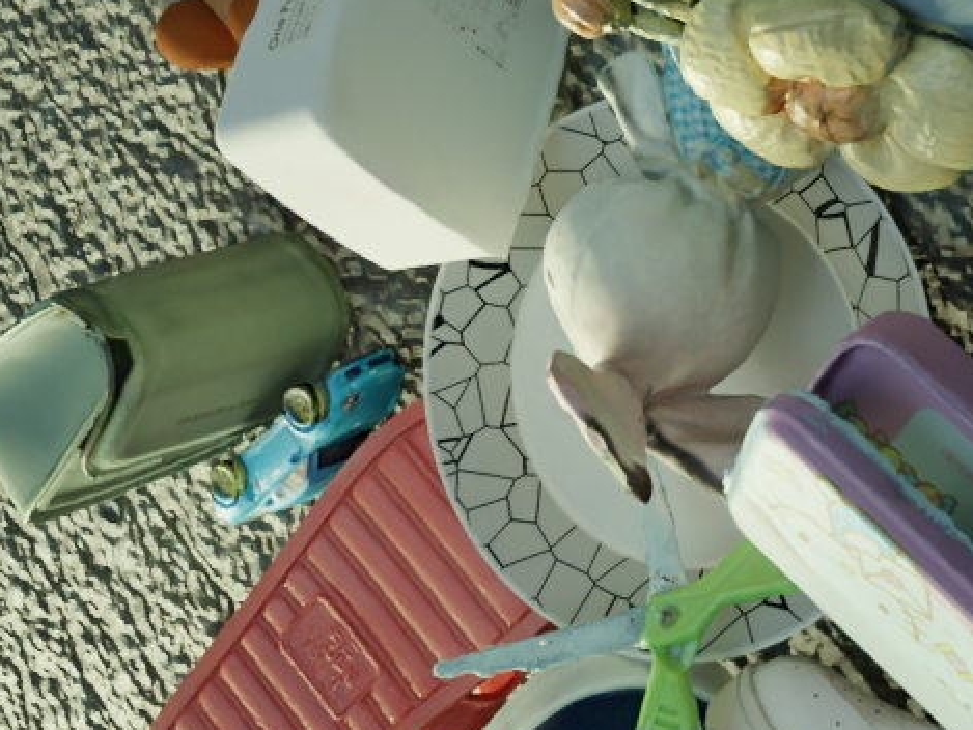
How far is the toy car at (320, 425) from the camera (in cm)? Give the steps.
Edge pixels: (394, 350), (222, 522)
Real size ≈ 9.4 cm
Size in the image = √((394 - 222)² + (522 - 350)²) = 243 px
Focal length ≈ 1900 px
Distance from the camera = focal length · real size / size in the image = 1900 · 9.4 / 243 = 73.5 cm
